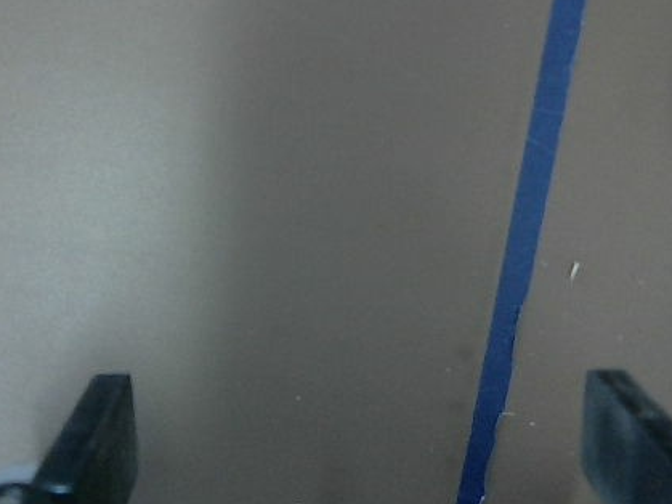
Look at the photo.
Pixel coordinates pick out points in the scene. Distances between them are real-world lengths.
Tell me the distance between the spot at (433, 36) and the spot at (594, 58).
2 inches

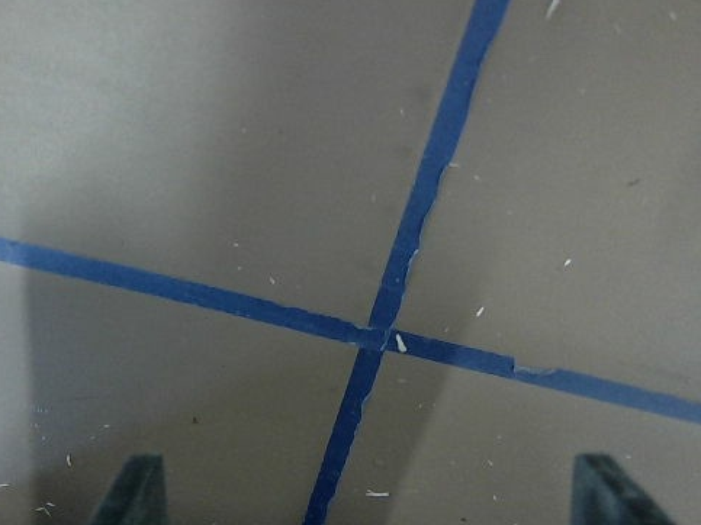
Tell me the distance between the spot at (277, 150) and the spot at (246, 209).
1 inch

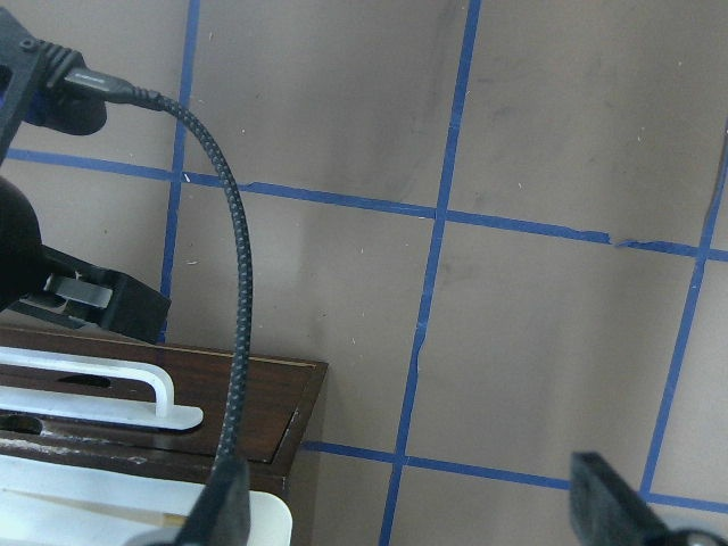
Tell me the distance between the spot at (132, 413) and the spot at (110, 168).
10 inches

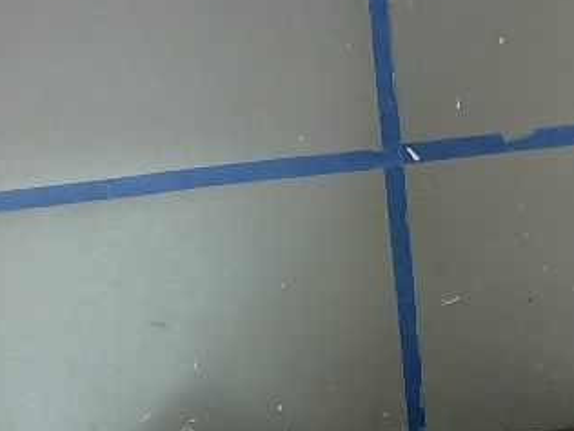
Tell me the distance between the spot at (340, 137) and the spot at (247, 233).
3 inches

